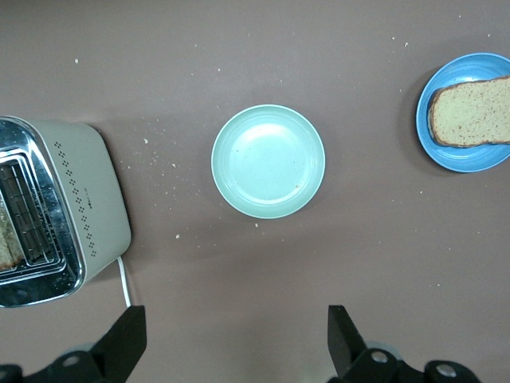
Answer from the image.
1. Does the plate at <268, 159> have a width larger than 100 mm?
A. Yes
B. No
A
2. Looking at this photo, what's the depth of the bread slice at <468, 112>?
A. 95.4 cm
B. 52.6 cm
B
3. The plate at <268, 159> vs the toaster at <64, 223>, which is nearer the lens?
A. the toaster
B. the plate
A
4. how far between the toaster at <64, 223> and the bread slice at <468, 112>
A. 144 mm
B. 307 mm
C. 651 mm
C
